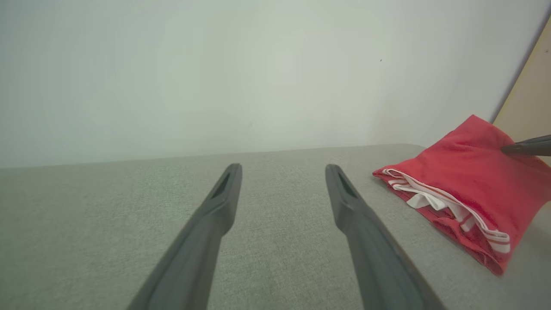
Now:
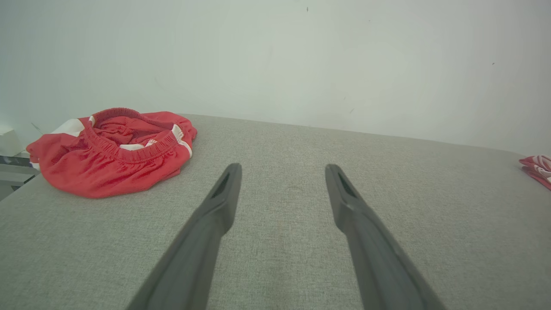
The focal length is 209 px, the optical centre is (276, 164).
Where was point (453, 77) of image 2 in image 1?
[344, 79]
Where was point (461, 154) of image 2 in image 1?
[366, 163]
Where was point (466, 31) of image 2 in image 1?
[348, 31]
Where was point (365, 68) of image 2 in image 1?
[253, 74]
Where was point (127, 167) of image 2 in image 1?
out of view
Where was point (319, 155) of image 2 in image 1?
[183, 217]
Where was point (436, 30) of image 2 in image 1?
[320, 30]
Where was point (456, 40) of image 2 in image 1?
[341, 41]
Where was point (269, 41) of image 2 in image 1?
[113, 41]
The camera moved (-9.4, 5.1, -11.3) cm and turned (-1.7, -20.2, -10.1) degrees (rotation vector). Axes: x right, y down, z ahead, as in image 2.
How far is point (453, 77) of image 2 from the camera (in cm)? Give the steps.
Same point in image 1: (344, 79)
Lens distortion: too large to triangulate
Estimated depth ~ 58.3 cm
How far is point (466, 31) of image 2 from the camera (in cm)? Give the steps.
Same point in image 1: (348, 31)
Lens distortion: too large to triangulate
Estimated depth ~ 52.2 cm
